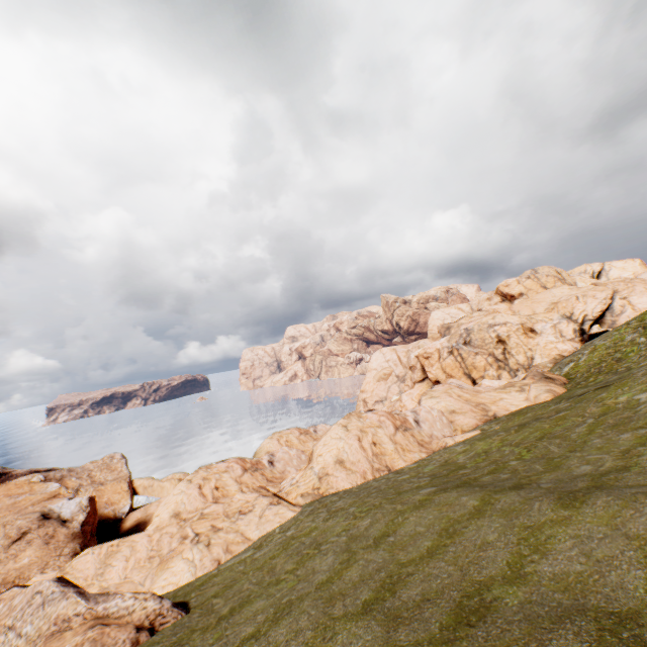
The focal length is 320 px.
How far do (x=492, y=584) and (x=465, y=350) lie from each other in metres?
60.4

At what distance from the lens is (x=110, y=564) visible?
69.9 feet

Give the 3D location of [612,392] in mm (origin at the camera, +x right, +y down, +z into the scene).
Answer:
(20478, 4913, 22953)

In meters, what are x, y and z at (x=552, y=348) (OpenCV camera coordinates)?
(41.41, 4.48, 58.50)

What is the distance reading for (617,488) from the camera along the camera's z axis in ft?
36.7

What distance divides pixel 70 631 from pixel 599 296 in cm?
7625

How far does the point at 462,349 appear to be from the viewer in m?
64.4

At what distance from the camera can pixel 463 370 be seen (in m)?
64.2

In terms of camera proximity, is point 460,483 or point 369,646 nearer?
point 369,646

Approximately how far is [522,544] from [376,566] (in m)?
5.02

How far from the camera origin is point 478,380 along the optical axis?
62.1m

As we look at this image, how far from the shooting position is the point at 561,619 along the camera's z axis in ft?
21.3

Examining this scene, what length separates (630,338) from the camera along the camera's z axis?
43344 millimetres

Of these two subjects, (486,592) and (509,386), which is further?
(509,386)

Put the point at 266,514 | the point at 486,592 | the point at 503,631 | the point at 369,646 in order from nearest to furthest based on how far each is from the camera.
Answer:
the point at 503,631, the point at 369,646, the point at 486,592, the point at 266,514

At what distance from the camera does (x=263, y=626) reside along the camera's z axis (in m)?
10.9

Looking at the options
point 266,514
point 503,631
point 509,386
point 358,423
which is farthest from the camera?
point 509,386

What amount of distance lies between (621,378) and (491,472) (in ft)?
77.2

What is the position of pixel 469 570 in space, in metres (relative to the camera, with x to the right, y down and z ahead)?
(4.25, 7.20, 9.42)

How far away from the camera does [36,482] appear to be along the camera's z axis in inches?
1786

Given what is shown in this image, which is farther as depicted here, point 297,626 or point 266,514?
point 266,514

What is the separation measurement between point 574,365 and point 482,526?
152 feet

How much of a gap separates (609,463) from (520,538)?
803 centimetres
